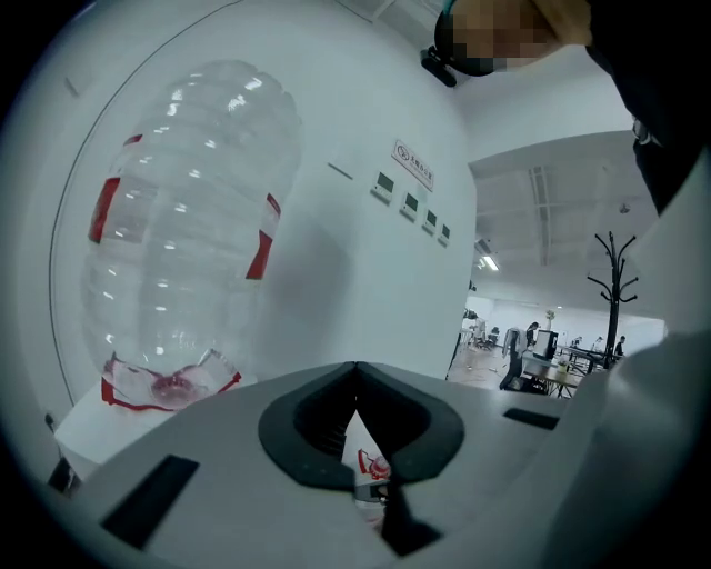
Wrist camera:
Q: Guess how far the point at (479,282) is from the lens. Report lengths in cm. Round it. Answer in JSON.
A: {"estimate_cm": 525}
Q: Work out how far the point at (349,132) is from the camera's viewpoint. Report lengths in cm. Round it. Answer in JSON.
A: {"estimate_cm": 43}
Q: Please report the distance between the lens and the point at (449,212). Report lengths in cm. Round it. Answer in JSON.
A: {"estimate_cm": 75}
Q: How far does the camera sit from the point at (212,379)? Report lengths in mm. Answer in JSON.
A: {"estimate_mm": 207}
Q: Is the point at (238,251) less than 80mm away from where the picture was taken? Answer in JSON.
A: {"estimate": false}
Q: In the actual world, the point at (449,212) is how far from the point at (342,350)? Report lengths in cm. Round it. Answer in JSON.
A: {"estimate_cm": 81}
